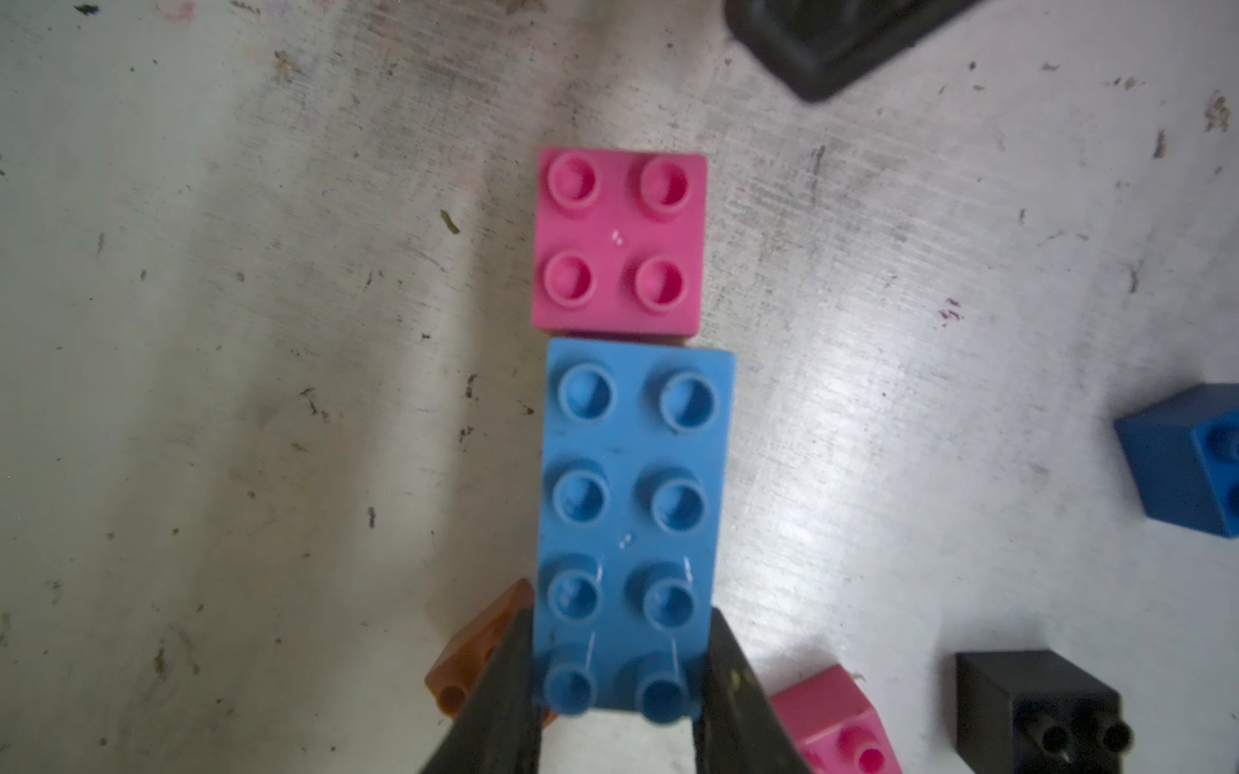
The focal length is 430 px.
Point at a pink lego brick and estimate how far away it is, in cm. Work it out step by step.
Pixel: (621, 205)
Endpoints: (536, 238), (703, 246)
Size in the image = √((703 − 536)² + (246 − 238)²) = 167 px
Actual size ≈ 3.2 cm
Depth = focal length × actual size / size in the image = 430 × 3.2 / 167 = 8.2 cm
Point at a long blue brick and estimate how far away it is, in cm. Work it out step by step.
Pixel: (639, 401)
Endpoints: (611, 709), (642, 344)
Size in the image = √((642 − 611)² + (709 − 344)²) = 366 px
Actual size ≈ 6.4 cm
Depth = focal length × actual size / size in the image = 430 × 6.4 / 366 = 7.5 cm
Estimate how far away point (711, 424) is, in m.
0.074
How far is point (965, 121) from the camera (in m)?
0.135
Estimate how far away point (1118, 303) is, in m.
0.136
